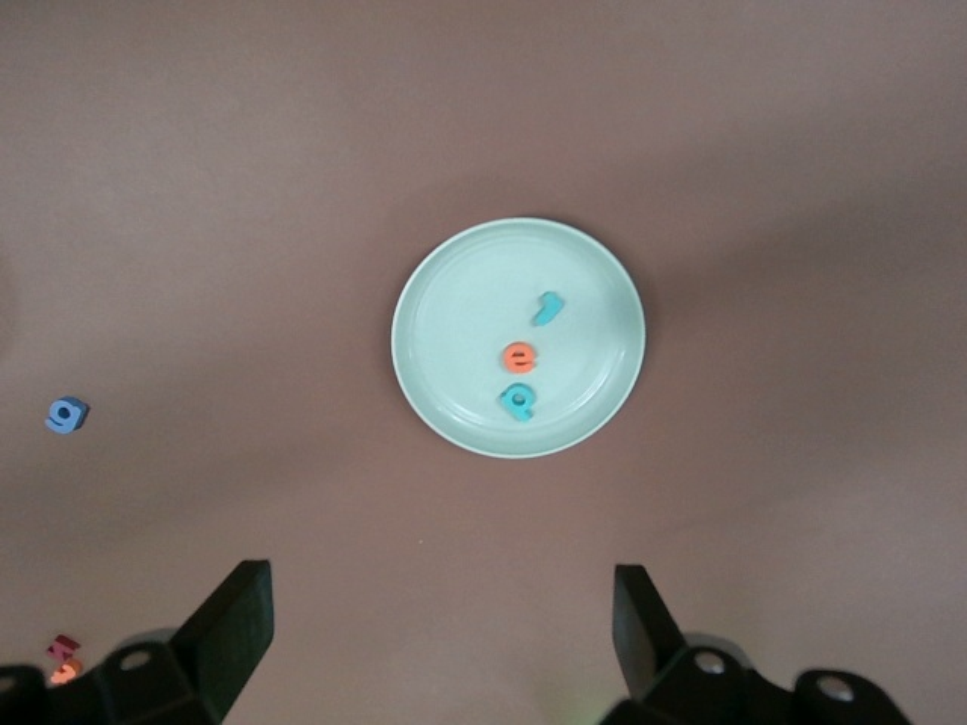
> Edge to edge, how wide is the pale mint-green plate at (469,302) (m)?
~0.197 metres.
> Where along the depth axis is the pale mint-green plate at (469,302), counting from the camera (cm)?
~46.5 centimetres.
